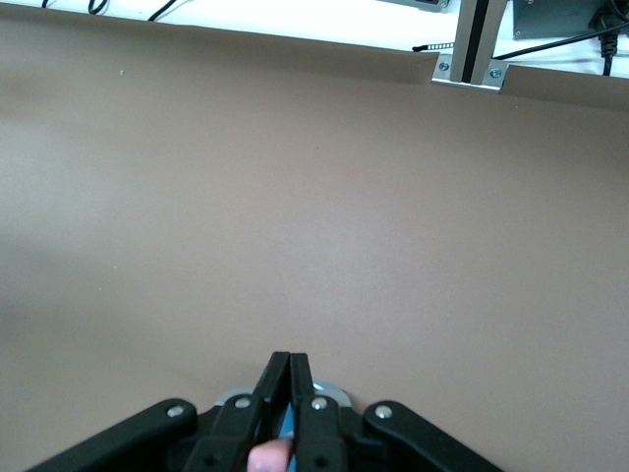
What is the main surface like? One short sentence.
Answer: It is a plain, smooth, brownish-grey surface.
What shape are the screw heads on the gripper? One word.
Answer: Round
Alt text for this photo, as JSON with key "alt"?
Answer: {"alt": "A black gripper over a bare, plain brownish surface, with cables and a metal post at the far edge"}
The point at (270, 455) is how far from the camera?
Answer: 10.1 cm.
